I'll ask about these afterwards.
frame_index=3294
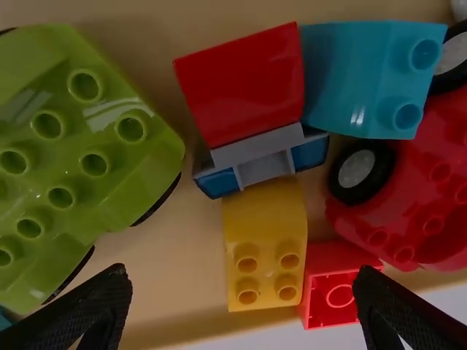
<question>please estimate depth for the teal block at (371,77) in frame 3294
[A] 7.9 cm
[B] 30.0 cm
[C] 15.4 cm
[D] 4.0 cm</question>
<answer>A</answer>
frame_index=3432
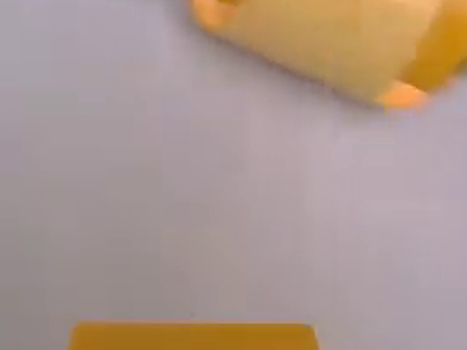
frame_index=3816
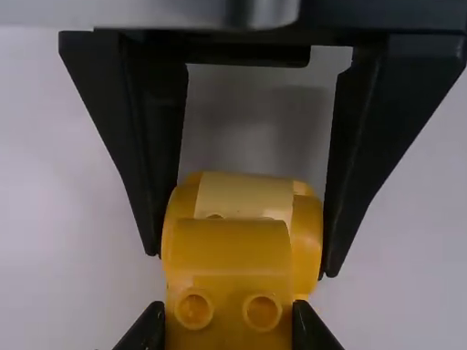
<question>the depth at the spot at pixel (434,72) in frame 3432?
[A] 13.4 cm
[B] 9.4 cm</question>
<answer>A</answer>
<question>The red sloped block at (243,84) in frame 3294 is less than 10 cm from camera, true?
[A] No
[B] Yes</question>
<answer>B</answer>
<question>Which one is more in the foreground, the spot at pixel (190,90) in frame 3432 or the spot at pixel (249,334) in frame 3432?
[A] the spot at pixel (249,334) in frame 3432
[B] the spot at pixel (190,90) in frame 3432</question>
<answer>A</answer>
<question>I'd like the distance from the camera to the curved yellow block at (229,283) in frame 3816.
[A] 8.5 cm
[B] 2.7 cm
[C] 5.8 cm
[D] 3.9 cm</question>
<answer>A</answer>
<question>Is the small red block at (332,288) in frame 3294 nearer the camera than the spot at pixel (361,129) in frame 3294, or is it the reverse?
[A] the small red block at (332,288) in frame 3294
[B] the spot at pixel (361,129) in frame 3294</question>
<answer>B</answer>
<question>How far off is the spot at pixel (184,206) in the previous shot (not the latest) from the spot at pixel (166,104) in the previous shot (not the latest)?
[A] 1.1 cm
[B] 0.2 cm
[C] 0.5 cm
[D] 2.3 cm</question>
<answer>D</answer>
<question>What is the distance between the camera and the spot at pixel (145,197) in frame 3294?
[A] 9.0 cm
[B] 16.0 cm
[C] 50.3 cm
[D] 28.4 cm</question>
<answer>A</answer>
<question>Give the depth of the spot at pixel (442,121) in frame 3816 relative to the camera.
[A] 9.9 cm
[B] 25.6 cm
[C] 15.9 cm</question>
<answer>C</answer>
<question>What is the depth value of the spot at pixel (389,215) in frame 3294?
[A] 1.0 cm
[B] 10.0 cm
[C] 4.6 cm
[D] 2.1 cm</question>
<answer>B</answer>
